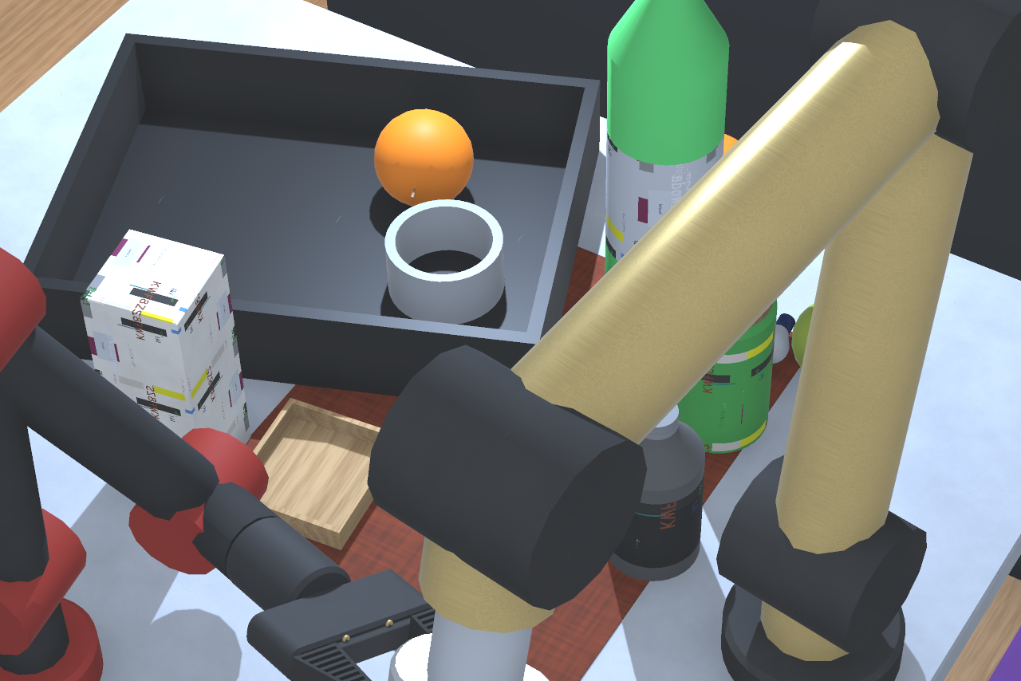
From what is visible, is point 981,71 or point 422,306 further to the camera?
point 422,306

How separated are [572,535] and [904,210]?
1.070ft

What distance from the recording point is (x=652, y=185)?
1.81 metres

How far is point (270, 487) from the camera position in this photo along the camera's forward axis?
1.79 meters

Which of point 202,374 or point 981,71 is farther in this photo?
point 202,374

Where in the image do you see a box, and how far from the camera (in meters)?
[168, 334], 1.656 meters

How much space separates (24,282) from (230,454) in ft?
0.91

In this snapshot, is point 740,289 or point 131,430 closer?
point 740,289

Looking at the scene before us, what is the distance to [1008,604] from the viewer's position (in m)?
2.49

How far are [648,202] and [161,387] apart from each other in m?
0.39

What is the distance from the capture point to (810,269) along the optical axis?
1.94m

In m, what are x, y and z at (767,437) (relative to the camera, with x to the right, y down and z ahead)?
(0.191, 0.072, 1.820)

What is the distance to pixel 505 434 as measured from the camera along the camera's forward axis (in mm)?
1172

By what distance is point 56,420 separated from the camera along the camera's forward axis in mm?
1489

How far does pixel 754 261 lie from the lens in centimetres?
124.7

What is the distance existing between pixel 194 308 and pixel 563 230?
1.090 ft

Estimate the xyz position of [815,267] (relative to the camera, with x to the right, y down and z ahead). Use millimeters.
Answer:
(242, -58, 1943)

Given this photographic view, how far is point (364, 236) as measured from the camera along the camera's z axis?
1972mm
